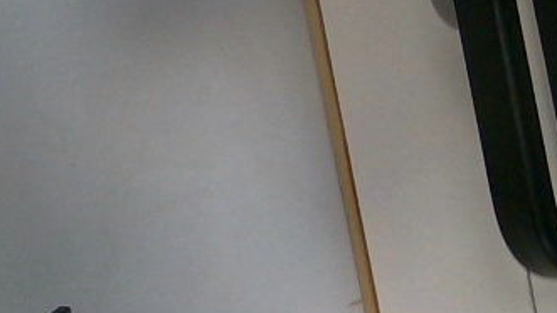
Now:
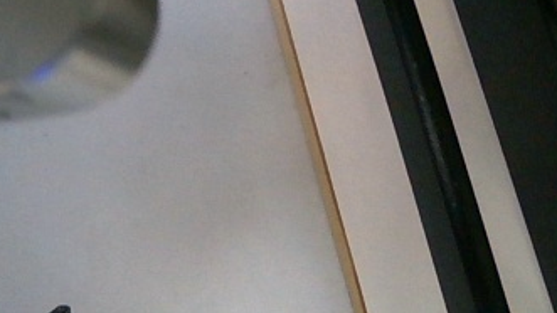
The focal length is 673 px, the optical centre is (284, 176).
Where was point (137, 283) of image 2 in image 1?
[132, 130]
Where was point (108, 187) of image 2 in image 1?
[106, 33]
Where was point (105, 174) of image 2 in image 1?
[103, 19]
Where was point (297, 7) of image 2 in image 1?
out of view
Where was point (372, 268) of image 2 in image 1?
[364, 131]
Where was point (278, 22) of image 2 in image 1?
out of view
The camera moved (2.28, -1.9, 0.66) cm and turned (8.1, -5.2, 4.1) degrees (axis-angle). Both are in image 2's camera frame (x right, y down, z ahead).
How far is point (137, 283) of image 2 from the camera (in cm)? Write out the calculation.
Same point in image 1: (132, 130)
Lens distortion: small
With the camera's turn undone = (132, 130) rotated by (-8.1, 5.2, -4.1) degrees = (195, 234)
Disparity in x = 195 - 137 = 58 px
Pixels from centre = 195 - 284 = -89 px
Depth = (focal length * move right - pixels from centre * move ahead) / disparity = (673 * 2.28 - (-89) * 0.66) / 58 = (1534.44 - (-58.74)) / 58 = 1593.18 / 58 = 27.5 cm
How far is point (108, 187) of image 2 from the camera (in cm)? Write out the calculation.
Same point in image 1: (106, 33)
Lens distortion: small
With the camera's turn undone = (106, 33) rotated by (-8.1, 5.2, -4.1) degrees = (167, 142)
Disparity in x = 167 - 108 = 59 px
Pixels from centre = 167 - 284 = -117 px
Depth = (focal length * move right - pixels from centre * move ahead) / disparity = (673 * 2.28 - (-117) * 0.66) / 59 = (1534.44 - (-77.22)) / 59 = 1611.66 / 59 = 27.3 cm
